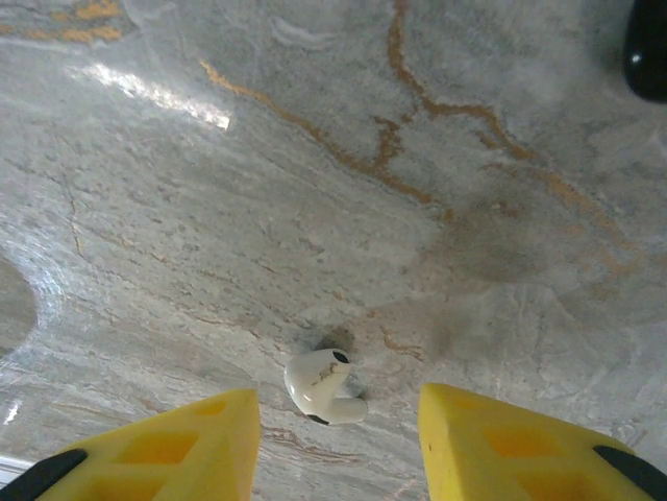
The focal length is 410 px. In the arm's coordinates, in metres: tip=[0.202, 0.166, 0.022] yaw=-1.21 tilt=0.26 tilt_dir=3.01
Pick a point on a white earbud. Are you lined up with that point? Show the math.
White earbud: pixel (316, 375)
Spot straight below the gripper: (341, 384)
Error right in the image: about -0.006 m
Error up in the image: about 0.003 m
Image right, in the arm's axes = (cos(yaw), sin(yaw)) = (cos(-1.21), sin(-1.21)) = (0.353, -0.936)
Image up, in the arm's axes = (-sin(yaw), cos(yaw)) = (0.936, 0.353)
Move = error right * image right + error up * image up = -0.006 * (0.353, -0.936) + 0.003 * (0.936, 0.353) = (0.001, 0.007) m
Goal = tip + move = (0.202, 0.166) + (0.001, 0.007) = (0.203, 0.173) m
Length of the move = sqrt(0.001^2 + 0.007^2) = 0.007 m
Lined up (within 0.02 m)? 0.007 < 0.02, so yes
